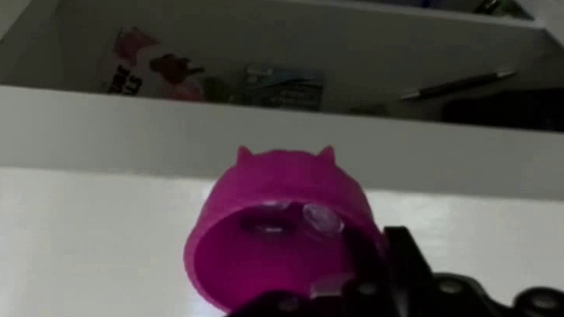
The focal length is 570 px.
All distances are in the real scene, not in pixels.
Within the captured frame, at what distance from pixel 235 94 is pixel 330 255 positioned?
19.31 inches

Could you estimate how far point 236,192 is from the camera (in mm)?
155

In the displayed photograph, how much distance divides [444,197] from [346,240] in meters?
0.11

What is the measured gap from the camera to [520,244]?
27.8 centimetres

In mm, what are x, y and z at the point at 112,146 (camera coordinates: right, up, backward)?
(-76, 5, -253)

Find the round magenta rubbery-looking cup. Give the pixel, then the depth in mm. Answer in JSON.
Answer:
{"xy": [282, 179], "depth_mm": 155}

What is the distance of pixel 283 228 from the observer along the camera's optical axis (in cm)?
19.5

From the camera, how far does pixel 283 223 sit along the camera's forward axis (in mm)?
196

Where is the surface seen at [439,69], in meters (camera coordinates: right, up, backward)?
(0.182, 0.103, -0.660)

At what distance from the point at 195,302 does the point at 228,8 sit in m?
0.39

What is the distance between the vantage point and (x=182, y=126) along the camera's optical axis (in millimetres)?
274

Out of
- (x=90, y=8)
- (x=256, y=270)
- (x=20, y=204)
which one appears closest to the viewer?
(x=256, y=270)

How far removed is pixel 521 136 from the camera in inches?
12.01

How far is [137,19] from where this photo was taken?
1.986 ft

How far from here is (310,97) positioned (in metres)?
0.64

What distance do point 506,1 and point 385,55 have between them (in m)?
0.32

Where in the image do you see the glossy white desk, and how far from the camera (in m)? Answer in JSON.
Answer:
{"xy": [73, 249], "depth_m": 0.262}

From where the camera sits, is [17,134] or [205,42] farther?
[205,42]

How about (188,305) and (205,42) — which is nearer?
(188,305)
